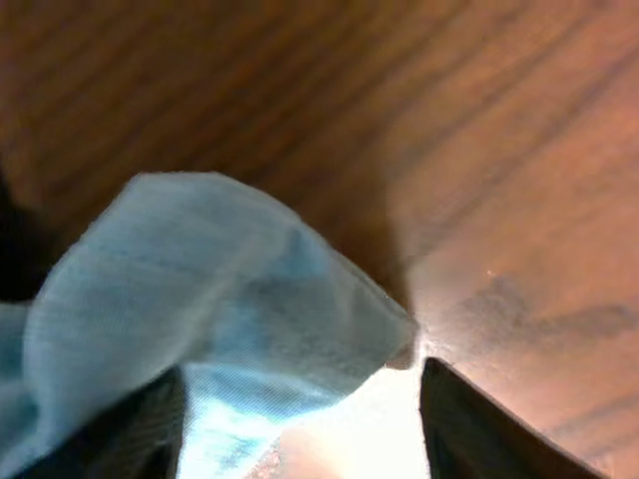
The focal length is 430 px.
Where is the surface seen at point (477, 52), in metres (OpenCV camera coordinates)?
(0.031, -0.036, 0.085)

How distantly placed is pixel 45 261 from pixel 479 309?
9.5 cm

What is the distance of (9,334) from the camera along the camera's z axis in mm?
84

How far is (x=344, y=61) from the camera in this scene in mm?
82

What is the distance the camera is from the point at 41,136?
77 mm

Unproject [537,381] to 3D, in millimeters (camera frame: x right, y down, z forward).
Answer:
(55, 36, 112)

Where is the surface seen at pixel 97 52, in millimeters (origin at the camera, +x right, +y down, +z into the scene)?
(-39, -33, 74)

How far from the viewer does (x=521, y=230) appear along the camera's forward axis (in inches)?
3.86

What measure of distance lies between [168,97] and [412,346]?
7.6cm

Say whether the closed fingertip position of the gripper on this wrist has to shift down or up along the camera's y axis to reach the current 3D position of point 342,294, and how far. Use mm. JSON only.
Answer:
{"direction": "up", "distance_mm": 23}

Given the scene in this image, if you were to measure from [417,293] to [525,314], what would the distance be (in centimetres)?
2.8

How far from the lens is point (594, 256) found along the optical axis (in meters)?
0.10

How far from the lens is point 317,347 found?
3.65 inches

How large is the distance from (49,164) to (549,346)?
0.390 feet

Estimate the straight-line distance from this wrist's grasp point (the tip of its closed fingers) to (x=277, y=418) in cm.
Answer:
0.8

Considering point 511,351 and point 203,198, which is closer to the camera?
point 203,198

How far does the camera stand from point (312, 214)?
0.293 feet

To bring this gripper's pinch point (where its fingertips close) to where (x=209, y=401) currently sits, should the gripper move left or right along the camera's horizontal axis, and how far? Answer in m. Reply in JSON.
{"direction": "left", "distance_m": 0.019}

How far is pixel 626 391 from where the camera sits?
117 millimetres

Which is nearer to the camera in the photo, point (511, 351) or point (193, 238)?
point (193, 238)

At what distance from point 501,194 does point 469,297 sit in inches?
0.95

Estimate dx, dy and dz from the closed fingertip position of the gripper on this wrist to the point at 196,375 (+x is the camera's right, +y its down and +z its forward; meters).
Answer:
(-0.021, -0.006, -0.006)

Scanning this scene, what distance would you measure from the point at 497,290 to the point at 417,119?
0.04 meters

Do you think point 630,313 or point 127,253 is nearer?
point 127,253

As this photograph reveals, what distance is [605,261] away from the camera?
10.4 centimetres
